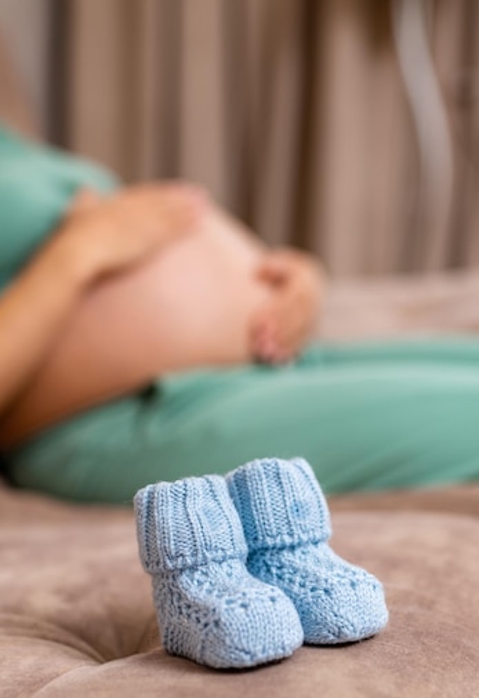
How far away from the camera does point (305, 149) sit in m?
2.64

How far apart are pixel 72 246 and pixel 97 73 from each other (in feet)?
4.71

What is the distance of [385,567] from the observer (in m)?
0.76

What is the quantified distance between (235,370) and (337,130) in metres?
1.38

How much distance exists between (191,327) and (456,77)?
4.99 feet

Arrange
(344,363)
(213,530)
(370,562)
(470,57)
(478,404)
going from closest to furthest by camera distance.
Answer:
(213,530), (370,562), (478,404), (344,363), (470,57)

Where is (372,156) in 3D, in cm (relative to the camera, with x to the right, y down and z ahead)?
(30, -44, 260)

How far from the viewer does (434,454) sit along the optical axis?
1.04 metres

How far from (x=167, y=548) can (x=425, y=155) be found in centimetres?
211

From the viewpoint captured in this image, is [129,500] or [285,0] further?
[285,0]

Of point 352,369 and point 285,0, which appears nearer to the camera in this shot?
point 352,369

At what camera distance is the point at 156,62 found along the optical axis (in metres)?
2.60

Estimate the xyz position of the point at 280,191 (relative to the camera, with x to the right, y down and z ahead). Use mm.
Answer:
(96, -368, 2632)

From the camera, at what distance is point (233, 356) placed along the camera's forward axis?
1.33m

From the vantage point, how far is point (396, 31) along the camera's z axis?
2555mm

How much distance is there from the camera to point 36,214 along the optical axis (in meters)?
1.25

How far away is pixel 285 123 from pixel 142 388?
58.9 inches

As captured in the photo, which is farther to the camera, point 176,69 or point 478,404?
point 176,69

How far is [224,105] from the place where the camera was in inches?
103

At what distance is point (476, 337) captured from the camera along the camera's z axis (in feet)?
4.62

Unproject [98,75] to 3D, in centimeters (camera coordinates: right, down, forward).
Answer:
(-32, -62, 258)

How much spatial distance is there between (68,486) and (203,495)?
1.88ft

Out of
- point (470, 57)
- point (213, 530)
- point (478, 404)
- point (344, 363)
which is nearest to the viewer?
point (213, 530)
